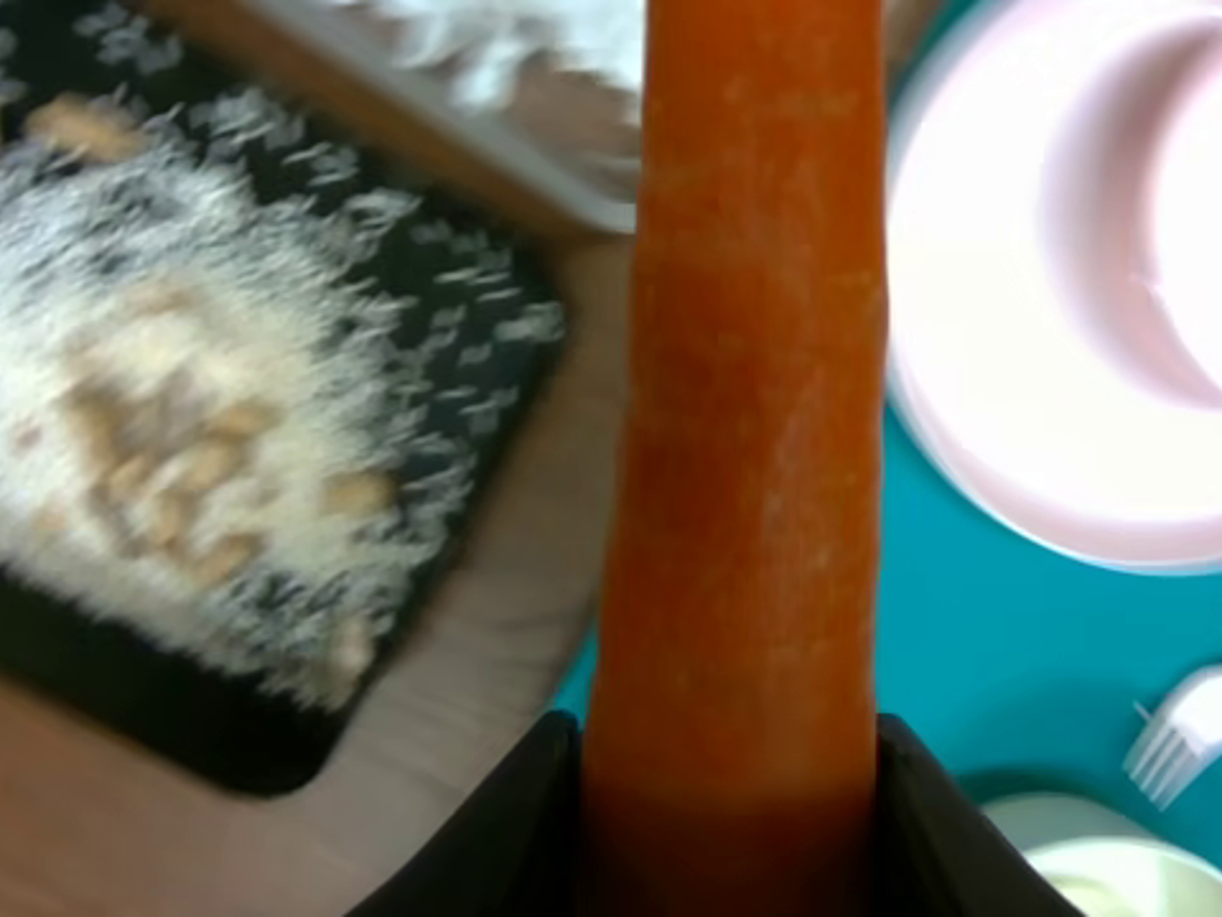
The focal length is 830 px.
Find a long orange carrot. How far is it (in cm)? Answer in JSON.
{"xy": [731, 717], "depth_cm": 7.4}
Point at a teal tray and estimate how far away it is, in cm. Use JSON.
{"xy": [1032, 640], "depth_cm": 27.7}
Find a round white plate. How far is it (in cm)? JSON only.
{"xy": [1157, 482], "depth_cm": 26.6}
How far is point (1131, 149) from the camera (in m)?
0.247
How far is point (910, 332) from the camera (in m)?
0.254
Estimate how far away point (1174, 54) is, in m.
0.244
